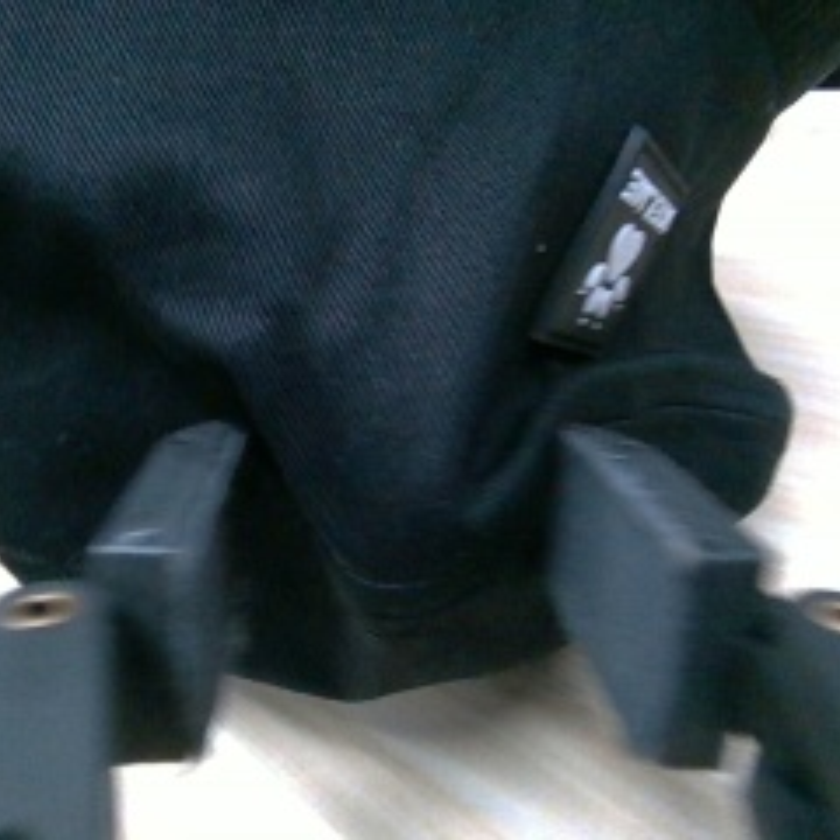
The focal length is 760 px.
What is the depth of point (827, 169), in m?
0.348
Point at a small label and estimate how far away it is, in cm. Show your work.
Location: (638, 204)
Opposite edges: (564, 346), (664, 157)
Size in the image = sqrt((664 - 564)**2 + (346 - 157)**2) = 214 px
Real size ~ 2.5 cm
Depth = focal length * real size / size in the image = 760 * 2.5 / 214 = 8.9 cm
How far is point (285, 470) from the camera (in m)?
0.093
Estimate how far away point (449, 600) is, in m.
0.097
